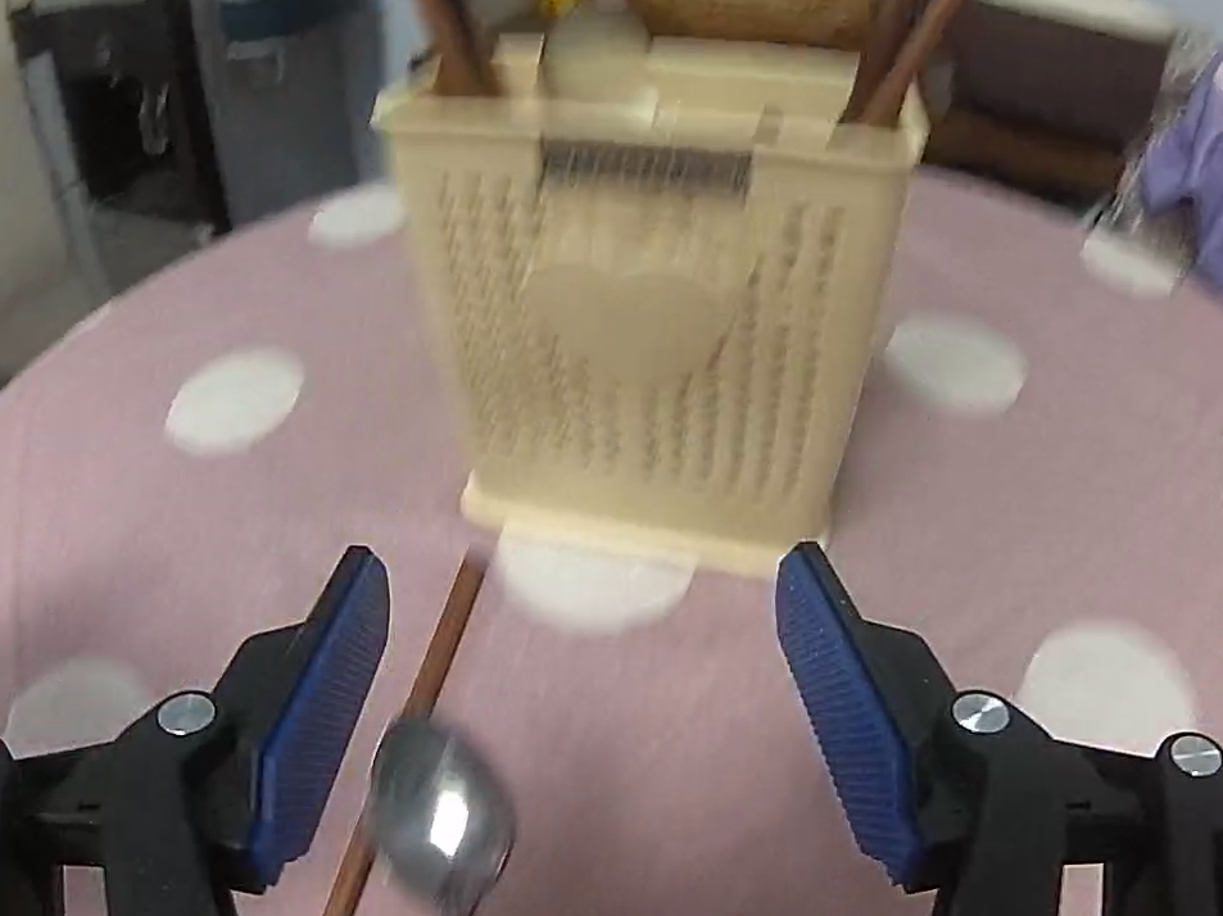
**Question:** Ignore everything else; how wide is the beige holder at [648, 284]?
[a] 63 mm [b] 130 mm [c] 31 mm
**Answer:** b

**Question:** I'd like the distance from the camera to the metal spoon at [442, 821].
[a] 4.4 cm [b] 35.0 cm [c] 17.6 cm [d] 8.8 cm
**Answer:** c

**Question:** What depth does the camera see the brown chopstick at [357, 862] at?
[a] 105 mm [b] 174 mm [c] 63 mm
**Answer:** b

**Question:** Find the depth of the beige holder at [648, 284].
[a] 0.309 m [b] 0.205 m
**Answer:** b

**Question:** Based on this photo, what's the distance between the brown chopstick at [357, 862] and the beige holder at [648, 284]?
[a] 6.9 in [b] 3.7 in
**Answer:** a

